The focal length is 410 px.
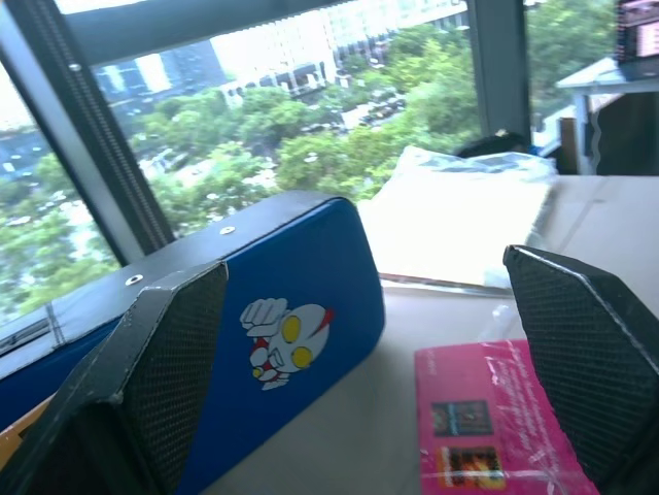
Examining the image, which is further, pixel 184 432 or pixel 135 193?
pixel 135 193

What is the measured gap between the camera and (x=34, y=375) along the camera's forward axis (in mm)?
243

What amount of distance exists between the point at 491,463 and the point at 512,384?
71 millimetres

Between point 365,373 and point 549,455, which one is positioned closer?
point 549,455

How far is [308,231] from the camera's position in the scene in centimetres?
33.0

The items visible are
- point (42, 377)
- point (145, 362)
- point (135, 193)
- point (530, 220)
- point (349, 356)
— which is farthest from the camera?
point (135, 193)

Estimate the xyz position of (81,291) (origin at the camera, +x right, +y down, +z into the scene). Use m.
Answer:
(-0.198, 0.034, 0.321)

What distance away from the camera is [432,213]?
1.991ft

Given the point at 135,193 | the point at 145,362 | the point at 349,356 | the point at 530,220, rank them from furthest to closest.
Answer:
the point at 135,193, the point at 530,220, the point at 349,356, the point at 145,362

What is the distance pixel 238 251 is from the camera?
0.309m

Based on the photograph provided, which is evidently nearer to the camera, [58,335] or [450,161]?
[58,335]

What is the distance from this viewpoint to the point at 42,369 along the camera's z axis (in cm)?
24.5

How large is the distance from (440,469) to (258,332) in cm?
16.0

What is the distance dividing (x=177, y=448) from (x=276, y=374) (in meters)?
0.272

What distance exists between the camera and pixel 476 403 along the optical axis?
301mm

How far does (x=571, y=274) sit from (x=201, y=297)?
0.072m

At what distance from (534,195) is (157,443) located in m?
0.615

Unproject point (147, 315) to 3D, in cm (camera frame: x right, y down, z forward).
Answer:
(-3.1, 1.1, 6.9)

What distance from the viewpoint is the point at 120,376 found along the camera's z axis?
0.058 metres

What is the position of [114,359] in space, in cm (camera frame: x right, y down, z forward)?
(-3.2, 1.7, 6.1)

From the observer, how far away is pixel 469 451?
0.888 ft

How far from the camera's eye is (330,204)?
1.139ft

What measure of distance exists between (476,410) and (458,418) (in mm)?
14
